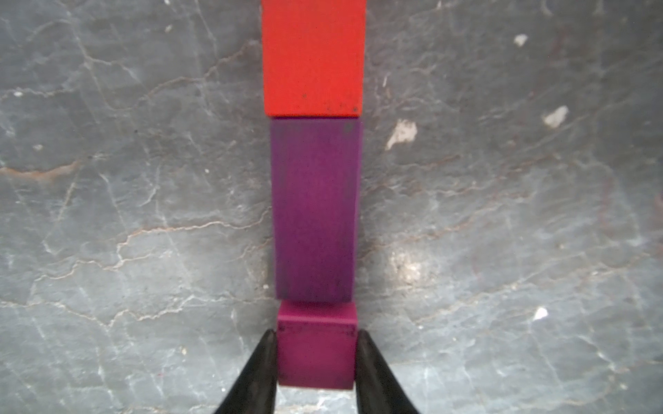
What distance is the point at (259, 145) from the camera at? In centimetres, please.

8.7

For this image, determine the depth of the point at (273, 361). In centimetres, please.

8.4

depth of the point at (502, 136)
In centimetres, please.

8.2

